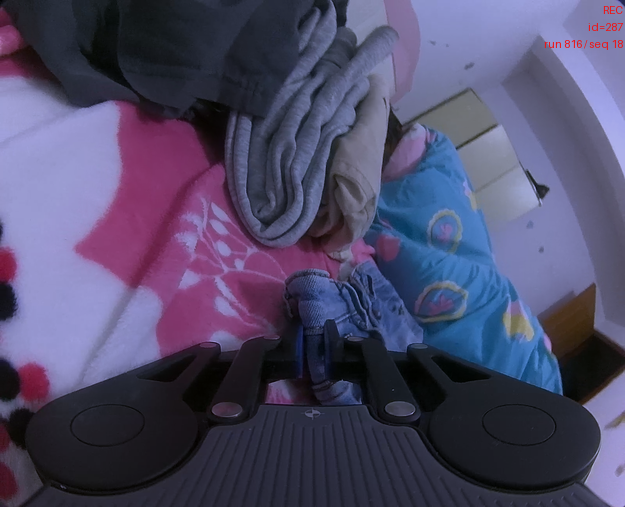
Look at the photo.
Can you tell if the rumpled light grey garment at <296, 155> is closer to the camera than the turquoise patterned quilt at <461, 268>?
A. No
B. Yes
B
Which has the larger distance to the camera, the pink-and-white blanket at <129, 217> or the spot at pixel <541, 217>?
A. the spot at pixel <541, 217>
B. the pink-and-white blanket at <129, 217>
A
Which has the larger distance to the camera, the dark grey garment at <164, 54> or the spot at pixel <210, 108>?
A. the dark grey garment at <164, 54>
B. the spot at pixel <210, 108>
B
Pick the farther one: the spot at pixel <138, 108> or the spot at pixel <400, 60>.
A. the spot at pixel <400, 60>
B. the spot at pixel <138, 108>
A
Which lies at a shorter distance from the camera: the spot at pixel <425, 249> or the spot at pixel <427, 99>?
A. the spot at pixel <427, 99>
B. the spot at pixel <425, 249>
B
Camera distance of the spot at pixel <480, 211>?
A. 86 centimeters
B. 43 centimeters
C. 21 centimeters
A
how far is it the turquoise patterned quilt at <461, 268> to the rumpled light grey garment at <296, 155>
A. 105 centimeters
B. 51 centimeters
B
